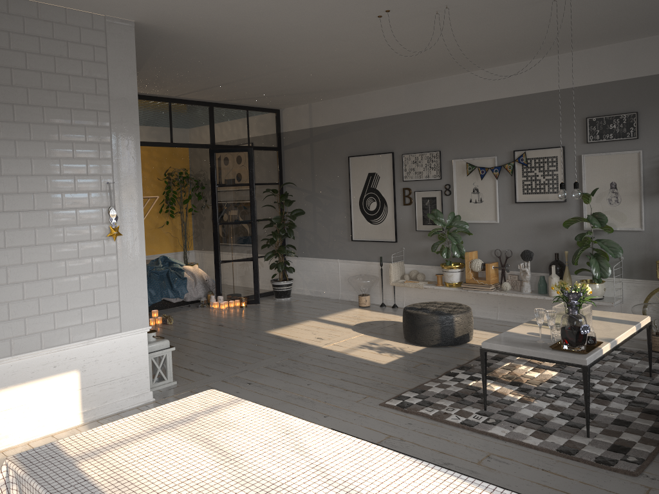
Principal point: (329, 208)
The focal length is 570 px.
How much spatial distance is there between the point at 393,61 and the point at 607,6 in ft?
7.32

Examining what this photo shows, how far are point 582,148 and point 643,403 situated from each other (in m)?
2.91

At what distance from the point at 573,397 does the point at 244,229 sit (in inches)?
207

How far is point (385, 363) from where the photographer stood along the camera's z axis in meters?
5.25

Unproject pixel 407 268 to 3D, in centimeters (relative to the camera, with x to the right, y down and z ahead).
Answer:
(105, 82, 771)

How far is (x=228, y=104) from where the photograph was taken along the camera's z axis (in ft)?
28.0

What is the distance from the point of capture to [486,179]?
6828mm

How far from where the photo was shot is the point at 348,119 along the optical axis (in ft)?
27.2

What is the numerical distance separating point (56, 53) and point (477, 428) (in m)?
3.85

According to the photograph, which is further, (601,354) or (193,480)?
(601,354)

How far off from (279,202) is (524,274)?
4262mm

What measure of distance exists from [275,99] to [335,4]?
4.13 m

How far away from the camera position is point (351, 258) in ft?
27.5

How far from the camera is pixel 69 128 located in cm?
407

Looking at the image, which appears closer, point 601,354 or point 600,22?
point 601,354

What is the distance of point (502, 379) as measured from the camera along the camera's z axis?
464cm

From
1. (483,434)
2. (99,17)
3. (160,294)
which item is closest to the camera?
(483,434)

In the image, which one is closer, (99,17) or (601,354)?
(601,354)

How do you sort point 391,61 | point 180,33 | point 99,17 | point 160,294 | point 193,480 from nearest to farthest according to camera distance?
point 193,480, point 99,17, point 180,33, point 391,61, point 160,294

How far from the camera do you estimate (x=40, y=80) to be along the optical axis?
393cm

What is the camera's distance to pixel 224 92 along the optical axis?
7586 mm

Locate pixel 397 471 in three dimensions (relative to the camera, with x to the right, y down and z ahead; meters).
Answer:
(0.19, 0.76, 1.63)

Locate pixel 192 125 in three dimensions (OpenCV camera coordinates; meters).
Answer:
(-1.95, -1.18, 8.10)
